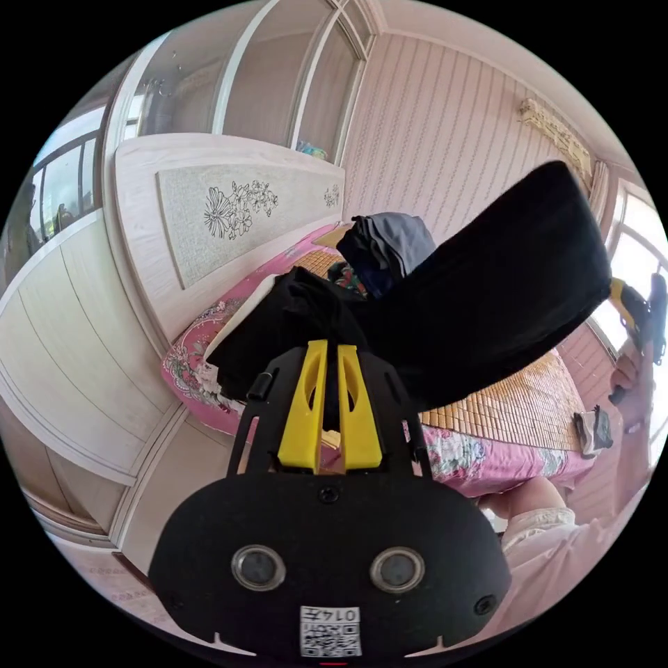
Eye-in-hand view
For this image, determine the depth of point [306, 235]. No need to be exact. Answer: 122 cm
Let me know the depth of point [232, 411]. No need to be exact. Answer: 47 cm
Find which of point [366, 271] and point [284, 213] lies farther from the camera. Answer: Point [284, 213]
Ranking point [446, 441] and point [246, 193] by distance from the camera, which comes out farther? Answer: Point [246, 193]
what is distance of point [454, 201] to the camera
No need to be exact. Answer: 149 cm
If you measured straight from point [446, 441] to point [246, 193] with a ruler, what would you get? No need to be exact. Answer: 108 cm
